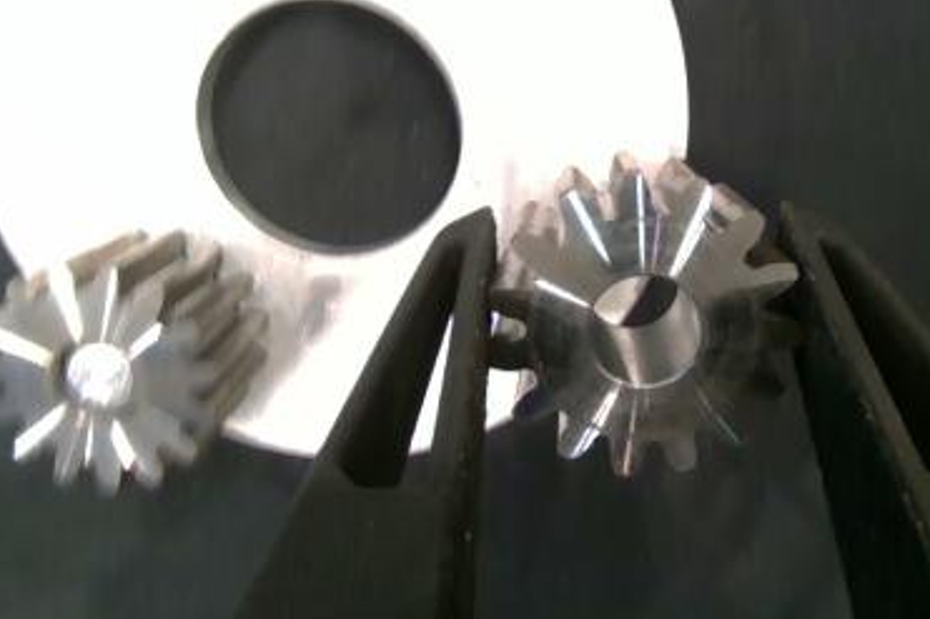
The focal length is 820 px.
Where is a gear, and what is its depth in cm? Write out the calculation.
Pixel: (658, 369)
Edges: (606, 435), (687, 169)
Span in the image = sqrt((687 - 606)^2 + (435 - 169)^2) = 278 px
Real span ≈ 3.7 cm
Distance from the camera = focal length * real span / span in the image = 820 * 3.7 / 278 = 10.9 cm
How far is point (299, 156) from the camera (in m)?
0.164
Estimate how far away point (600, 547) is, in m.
0.191
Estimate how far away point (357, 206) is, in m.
0.167
